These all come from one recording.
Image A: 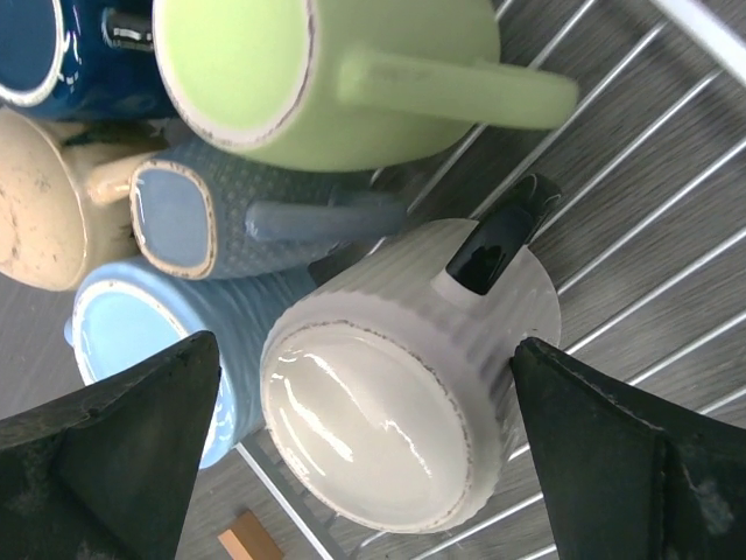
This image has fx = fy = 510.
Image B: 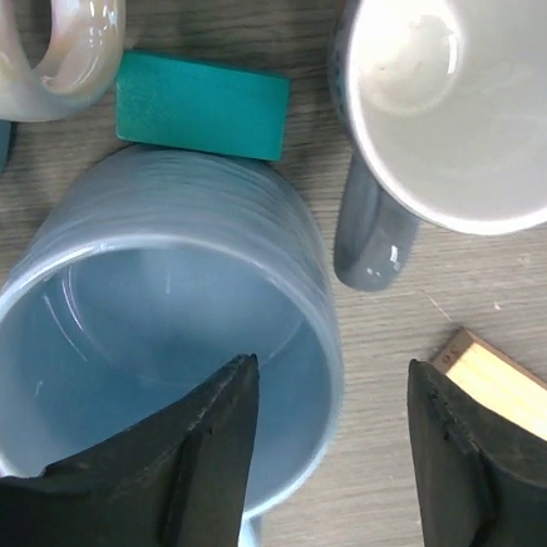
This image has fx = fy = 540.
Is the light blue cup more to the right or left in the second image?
left
